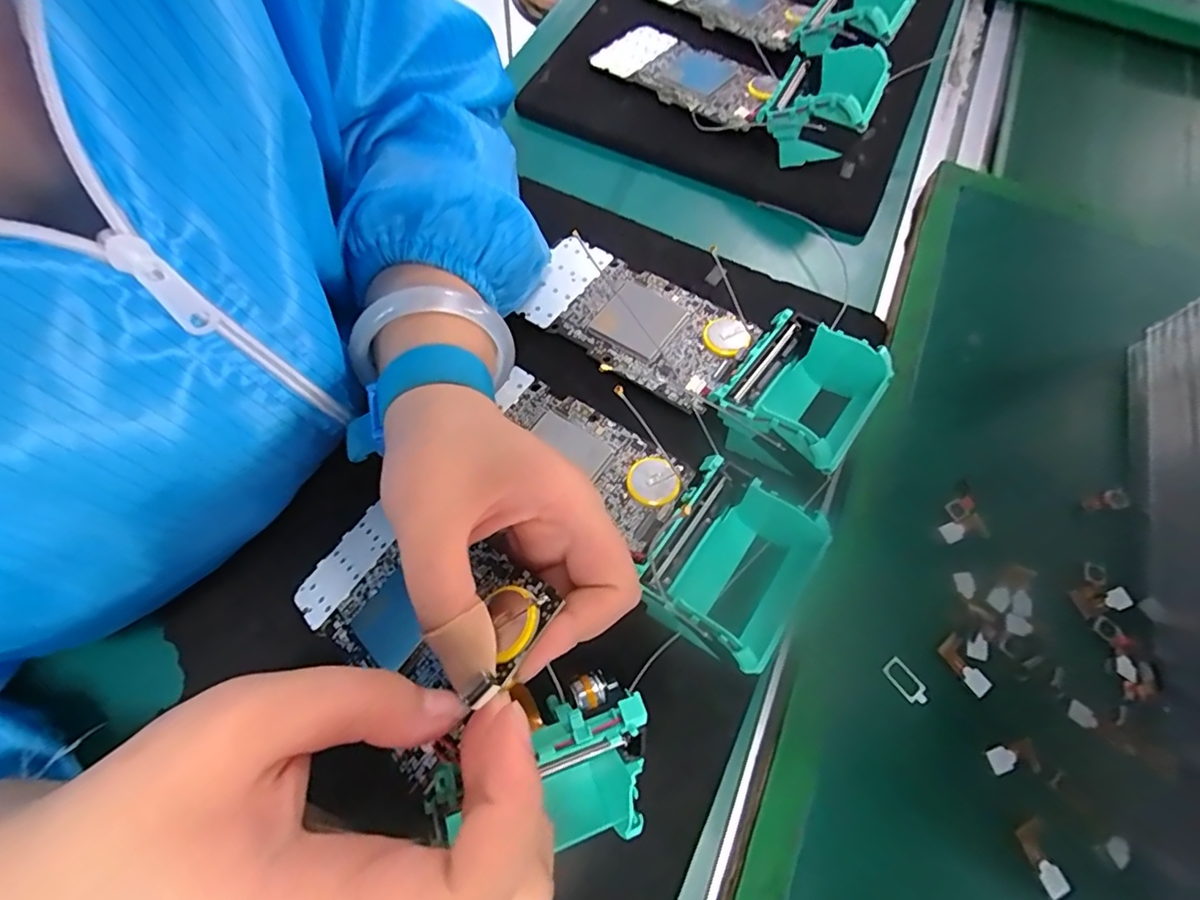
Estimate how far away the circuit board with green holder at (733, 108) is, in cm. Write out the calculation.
Edges: (589, 59), (888, 82)
Physical size ~ 19.6 cm
Size in the image = sqrt((888 - 589)**2 + (82 - 59)**2) = 300 px
Focal length ~ 540 px
Depth = focal length * physical size / size in the image = 540 * 19.6 / 300 = 35.3 cm
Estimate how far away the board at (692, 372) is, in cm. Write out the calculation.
Edges: (544, 279), (866, 425)
Physical size ~ 18.1 cm
Size in the image = sqrt((866 - 544)**2 + (425 - 279)**2) = 354 px
Depth = focal length * physical size / size in the image = 540 * 18.1 / 354 = 27.6 cm
